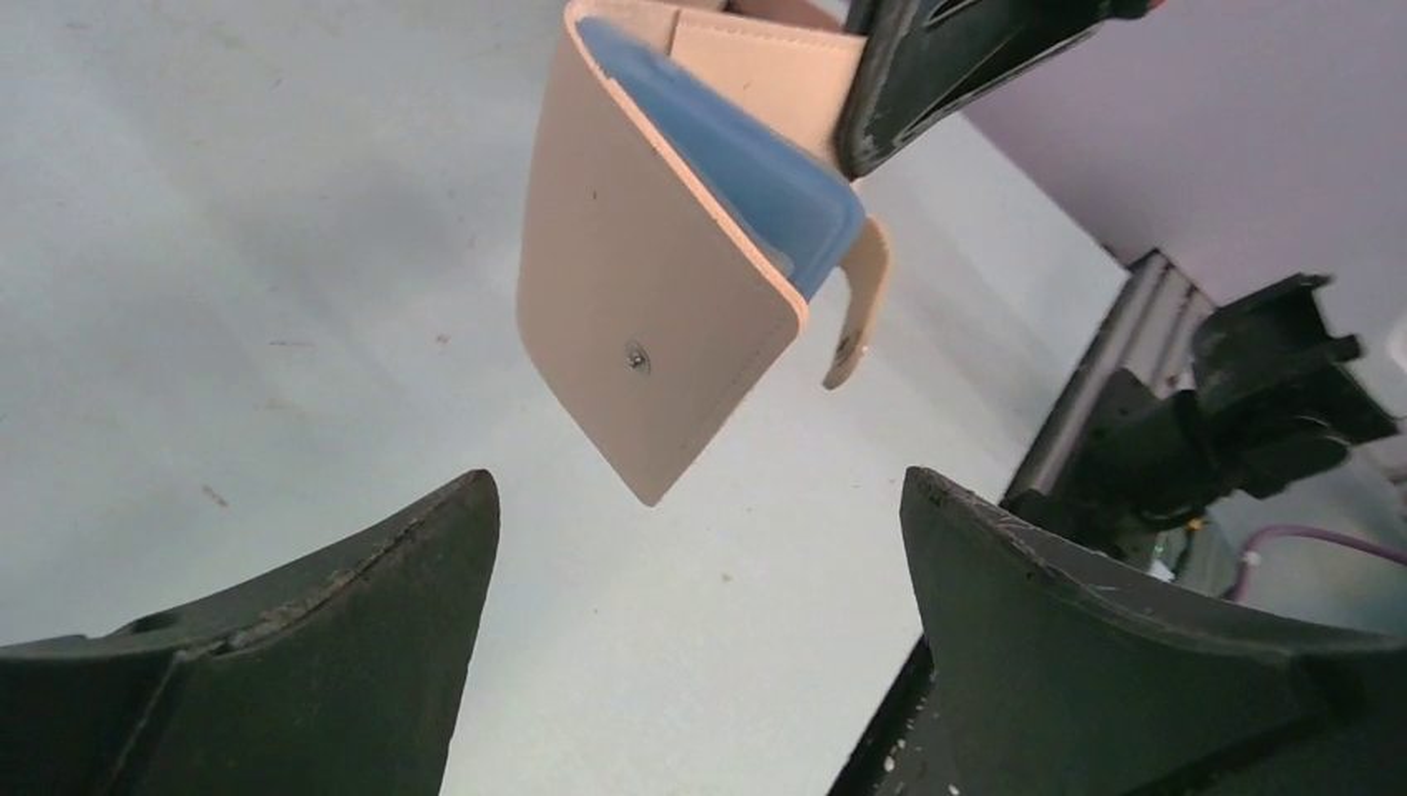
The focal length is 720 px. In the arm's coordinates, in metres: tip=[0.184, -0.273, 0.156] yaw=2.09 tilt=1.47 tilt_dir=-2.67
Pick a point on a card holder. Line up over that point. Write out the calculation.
Card holder: at (696, 219)
Spot straight below the gripper: (540, 651)
Gap right in the image: about -0.023 m (as if seen from straight overhead; perspective puts the point's pixel right of the landing spot)
Gap up in the image: about 0.018 m
Image right, in the arm's axes = (cos(yaw), sin(yaw)) = (cos(2.09), sin(2.09)) = (-0.496, 0.868)
Image up, in the arm's axes = (-sin(yaw), cos(yaw)) = (-0.868, -0.496)
Move = gap right * image right + gap up * image up = -0.023 * (-0.496, 0.868) + 0.018 * (-0.868, -0.496) = (-0.004, -0.029) m
Goal = tip + move = (0.184, -0.273) + (-0.004, -0.029) = (0.180, -0.302) m
Length of the move = sqrt((-0.004)^2 + (-0.029)^2) = 0.029 m
Lined up before the move (within 0.02 m)? 0.029 >= 0.02, so no
